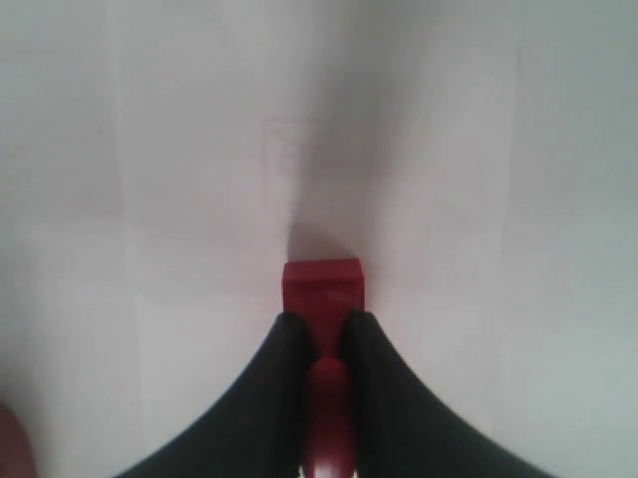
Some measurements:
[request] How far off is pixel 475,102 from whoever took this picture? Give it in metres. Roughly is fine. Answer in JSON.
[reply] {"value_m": 0.12}
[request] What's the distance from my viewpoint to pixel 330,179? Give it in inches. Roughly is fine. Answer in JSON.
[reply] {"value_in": 5}
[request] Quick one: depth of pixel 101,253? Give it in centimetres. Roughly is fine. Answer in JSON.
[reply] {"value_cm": 12}
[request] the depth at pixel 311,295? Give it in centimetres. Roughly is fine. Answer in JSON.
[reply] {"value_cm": 12}
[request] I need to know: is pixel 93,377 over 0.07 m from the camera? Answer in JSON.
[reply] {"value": true}
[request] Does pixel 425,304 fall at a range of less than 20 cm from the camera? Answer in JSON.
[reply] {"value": true}
